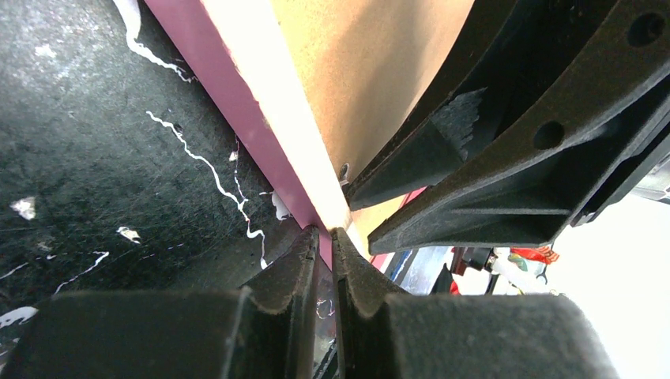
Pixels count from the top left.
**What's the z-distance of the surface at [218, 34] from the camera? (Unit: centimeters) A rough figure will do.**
~7 centimeters

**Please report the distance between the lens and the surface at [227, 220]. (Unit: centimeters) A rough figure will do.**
~12 centimeters

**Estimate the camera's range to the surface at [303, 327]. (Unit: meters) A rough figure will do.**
~0.08 meters

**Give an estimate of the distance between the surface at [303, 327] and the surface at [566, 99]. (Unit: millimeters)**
~97 millimeters

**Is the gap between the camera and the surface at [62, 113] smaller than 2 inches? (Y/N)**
N

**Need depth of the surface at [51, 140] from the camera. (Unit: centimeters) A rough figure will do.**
~7 centimeters

